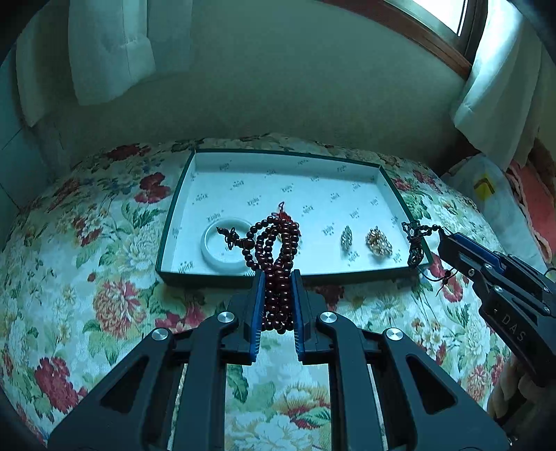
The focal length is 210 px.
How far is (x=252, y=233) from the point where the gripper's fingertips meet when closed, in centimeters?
3.8

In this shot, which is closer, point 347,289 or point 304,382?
point 304,382

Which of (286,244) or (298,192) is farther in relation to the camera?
(298,192)

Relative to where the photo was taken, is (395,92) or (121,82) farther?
(395,92)

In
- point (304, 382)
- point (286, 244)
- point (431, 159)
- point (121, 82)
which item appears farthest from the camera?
point (431, 159)

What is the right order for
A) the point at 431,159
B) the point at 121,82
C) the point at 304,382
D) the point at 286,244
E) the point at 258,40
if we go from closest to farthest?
the point at 286,244, the point at 304,382, the point at 121,82, the point at 258,40, the point at 431,159

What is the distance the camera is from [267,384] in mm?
154

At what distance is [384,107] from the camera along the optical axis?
0.48m

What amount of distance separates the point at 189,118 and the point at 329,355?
1.708 feet

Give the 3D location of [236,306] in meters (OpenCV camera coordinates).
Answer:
(-0.018, 0.035, 0.086)

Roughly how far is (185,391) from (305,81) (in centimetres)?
53.7

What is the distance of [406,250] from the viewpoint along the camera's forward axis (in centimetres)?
27.6

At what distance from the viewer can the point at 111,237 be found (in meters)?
0.22

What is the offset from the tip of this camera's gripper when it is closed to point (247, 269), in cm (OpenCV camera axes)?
(-3.2, 1.4, 9.5)

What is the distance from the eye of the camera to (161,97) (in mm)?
372

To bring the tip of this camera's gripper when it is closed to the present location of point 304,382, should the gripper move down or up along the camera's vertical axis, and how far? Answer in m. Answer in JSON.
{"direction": "down", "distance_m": 0.114}

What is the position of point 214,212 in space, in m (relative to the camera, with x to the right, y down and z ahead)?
(-0.082, -0.015, 0.271)

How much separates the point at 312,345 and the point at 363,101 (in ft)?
1.90

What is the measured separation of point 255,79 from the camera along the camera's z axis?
395 mm

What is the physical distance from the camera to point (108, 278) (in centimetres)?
18.7

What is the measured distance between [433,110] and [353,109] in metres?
0.30

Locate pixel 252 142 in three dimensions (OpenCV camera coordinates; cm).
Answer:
(-5.1, -16.3, 40.7)

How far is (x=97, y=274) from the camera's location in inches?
7.30

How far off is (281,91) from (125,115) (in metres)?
0.38

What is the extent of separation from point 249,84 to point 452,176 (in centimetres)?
73.0

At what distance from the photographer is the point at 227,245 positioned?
242mm

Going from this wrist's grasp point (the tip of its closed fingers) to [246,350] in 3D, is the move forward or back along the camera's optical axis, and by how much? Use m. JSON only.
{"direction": "back", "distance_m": 0.069}
